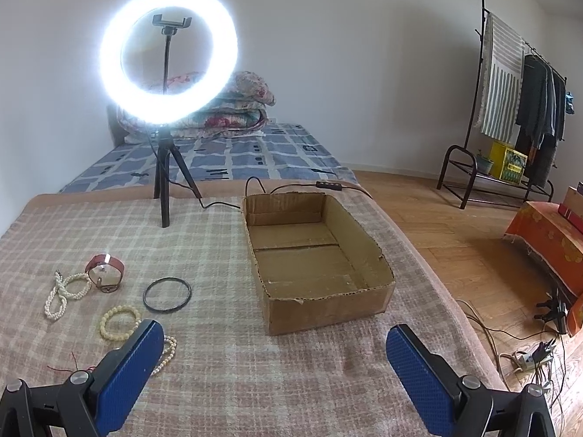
Operator: In normalised coordinates running from -1 at the left edge to +1 at the right edge, is the red-strapped watch's horizontal coordinate positive or negative?
Robot: negative
Operator: Scanned at equal distance, which of the cardboard box at (x=322, y=272) or the red-strapped watch would fill fewer pixels of a time-of-flight sensor's image?
Robot: the red-strapped watch
Operator: If the cardboard box at (x=322, y=272) rested centered on top of the red-strapped watch, would it hide the red-strapped watch from a camera looking straight down?
Robot: yes
Operator: To push the red-strapped watch off the farther of the photo's left and right edges, which side of it do I poke, right or left?
Robot: left
